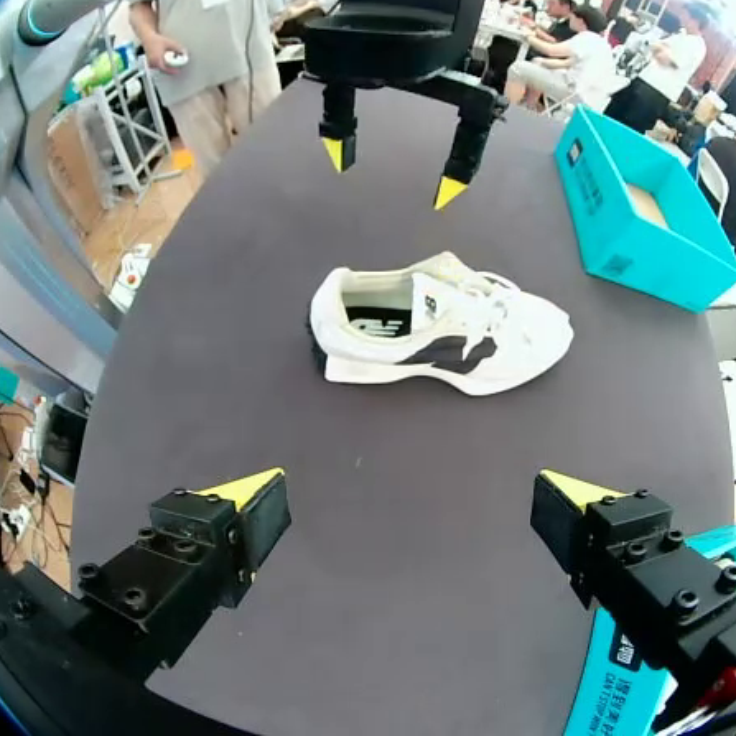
**Question:** Across, is the shoe @ 448,323 bigger than 93mm? Return a boolean.
**Answer:** true

